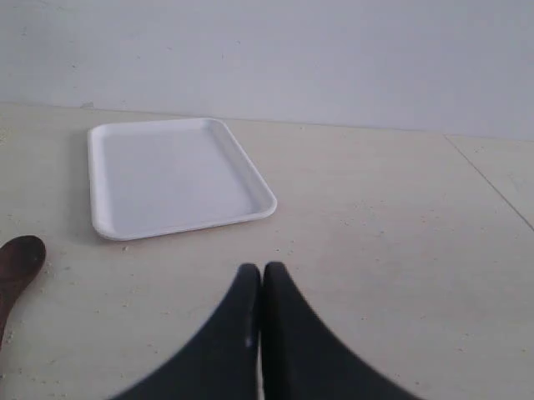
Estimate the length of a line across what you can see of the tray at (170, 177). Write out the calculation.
Physical span ≈ 19.9 cm
Edge pixels: (89, 184), (258, 172)
Span in the image = √((258 - 89)² + (184 - 172)²) = 169 px
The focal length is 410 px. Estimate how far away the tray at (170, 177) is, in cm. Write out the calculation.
Distance = focal length × physical span / span in the image = 410 × 19.9 / 169 = 48.3 cm
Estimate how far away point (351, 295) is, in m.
0.374
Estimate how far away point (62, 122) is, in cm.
61.0
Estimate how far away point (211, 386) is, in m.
0.062
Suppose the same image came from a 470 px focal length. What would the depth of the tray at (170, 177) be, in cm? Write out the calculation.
Distance = focal length × physical span / span in the image = 470 × 19.9 / 169 = 55.3 cm
